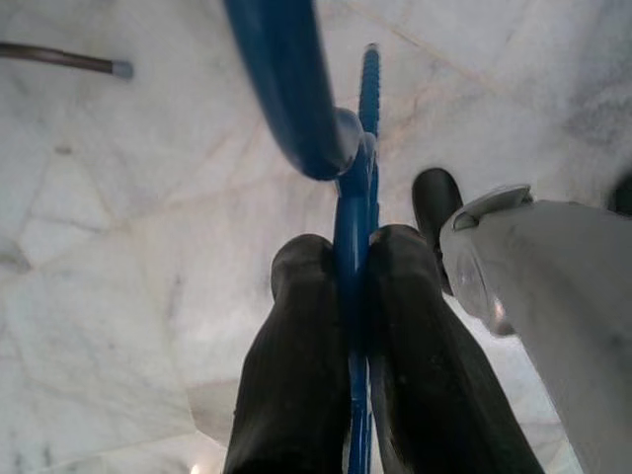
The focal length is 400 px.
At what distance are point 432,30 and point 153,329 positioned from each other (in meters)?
0.654

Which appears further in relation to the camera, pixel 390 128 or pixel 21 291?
pixel 21 291

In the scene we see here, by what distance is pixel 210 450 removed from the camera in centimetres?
72.4

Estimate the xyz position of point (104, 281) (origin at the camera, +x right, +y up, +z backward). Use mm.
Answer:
(-384, -74, -712)

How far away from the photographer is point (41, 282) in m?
0.732

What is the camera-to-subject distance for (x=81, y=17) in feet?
2.049

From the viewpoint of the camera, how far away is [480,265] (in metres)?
0.266

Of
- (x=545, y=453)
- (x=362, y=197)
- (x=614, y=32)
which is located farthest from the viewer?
(x=545, y=453)

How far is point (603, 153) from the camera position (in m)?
0.549

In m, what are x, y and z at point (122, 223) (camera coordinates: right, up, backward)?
(-0.337, 0.029, -0.685)

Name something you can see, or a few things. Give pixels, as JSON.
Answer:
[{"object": "blue hanger", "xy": [350, 247]}]

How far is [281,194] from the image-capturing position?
24.63 inches

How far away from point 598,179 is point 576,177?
1.18 inches

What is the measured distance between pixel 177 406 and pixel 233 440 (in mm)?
747

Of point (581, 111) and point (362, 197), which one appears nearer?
point (362, 197)

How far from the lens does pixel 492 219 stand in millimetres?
275

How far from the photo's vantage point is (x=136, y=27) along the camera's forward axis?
61.0cm

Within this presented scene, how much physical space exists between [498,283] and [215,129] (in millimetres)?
509
